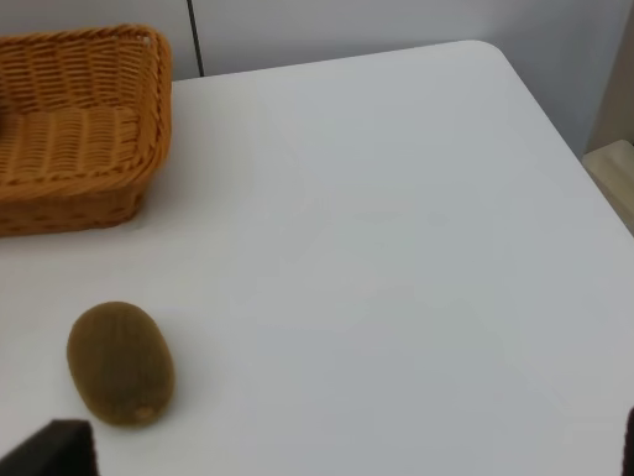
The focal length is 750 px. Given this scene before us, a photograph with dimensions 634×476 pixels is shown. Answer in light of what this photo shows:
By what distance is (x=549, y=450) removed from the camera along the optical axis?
0.40 metres

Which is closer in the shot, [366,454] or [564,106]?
[366,454]

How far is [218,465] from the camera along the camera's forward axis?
402 mm

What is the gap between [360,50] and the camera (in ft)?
2.21

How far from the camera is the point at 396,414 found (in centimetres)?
42.2

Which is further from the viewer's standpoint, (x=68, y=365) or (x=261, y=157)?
(x=261, y=157)

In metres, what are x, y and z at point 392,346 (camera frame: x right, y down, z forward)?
(0.046, 0.066, 0.454)

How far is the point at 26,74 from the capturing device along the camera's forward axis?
0.58 meters

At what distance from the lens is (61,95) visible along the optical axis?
1.964ft

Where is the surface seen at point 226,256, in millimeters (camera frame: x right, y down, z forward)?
(-60, 12, 505)

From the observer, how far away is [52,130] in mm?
587

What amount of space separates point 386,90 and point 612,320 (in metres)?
0.27

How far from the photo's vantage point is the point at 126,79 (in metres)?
0.60

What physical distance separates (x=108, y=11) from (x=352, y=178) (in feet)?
0.79

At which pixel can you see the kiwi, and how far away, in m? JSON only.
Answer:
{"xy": [121, 361], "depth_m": 0.396}

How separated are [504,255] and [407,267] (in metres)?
0.07

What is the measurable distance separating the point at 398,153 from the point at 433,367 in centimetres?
19.5

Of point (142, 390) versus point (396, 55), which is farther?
point (396, 55)

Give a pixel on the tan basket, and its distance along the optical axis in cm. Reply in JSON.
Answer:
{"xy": [66, 146], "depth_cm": 57.5}
